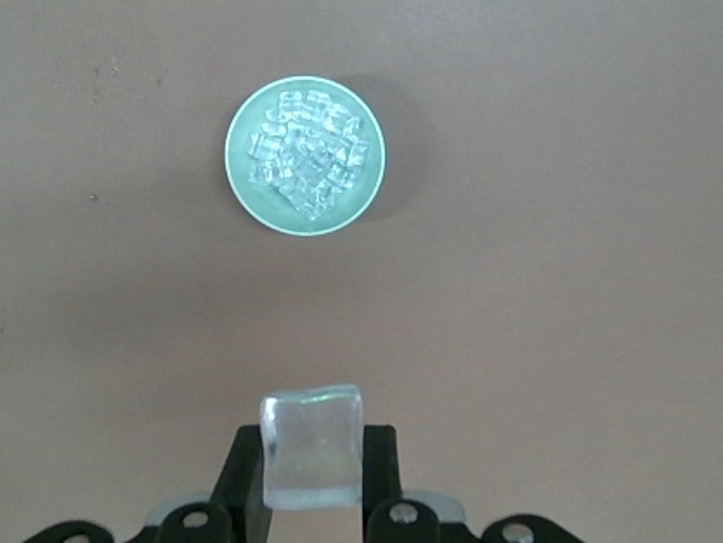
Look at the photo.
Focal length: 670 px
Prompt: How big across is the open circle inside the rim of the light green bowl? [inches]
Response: 4.8 in.

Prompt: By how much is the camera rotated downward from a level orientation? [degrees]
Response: 73°.

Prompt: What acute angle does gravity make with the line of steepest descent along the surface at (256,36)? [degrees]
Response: 90°.

